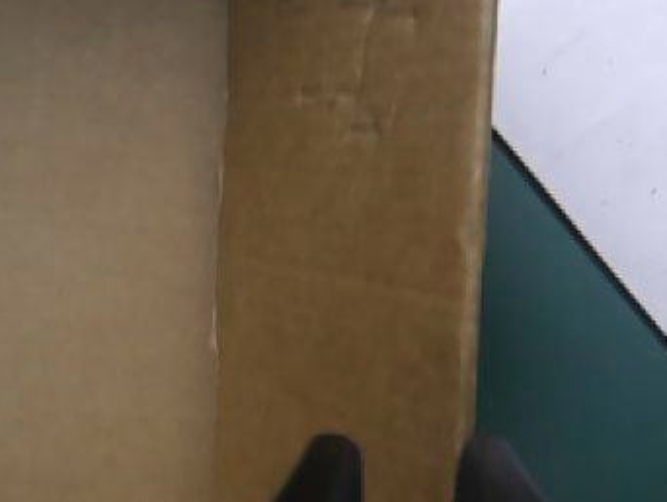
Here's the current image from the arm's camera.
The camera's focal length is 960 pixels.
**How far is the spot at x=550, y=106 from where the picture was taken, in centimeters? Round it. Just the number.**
29

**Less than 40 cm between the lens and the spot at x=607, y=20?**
Yes

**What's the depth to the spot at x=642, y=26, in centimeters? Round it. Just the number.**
28

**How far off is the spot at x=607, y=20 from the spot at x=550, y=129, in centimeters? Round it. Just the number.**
4

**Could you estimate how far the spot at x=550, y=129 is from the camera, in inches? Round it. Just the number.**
11

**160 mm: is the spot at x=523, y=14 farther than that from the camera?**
Yes

